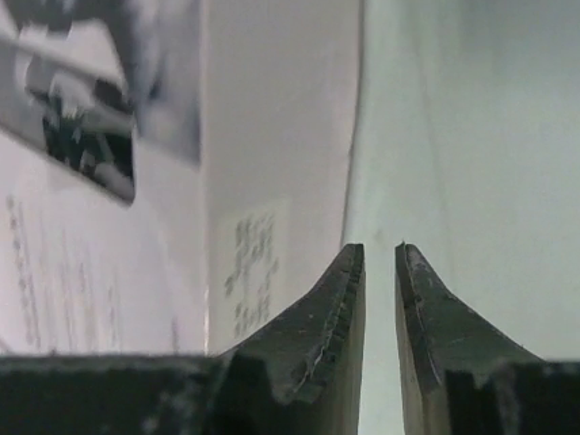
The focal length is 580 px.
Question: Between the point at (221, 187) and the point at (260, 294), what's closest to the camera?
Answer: The point at (221, 187)

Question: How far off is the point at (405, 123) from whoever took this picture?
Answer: 19.4 cm

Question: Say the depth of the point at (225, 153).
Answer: 18.2 cm

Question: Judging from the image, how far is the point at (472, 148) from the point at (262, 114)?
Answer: 6.7 cm

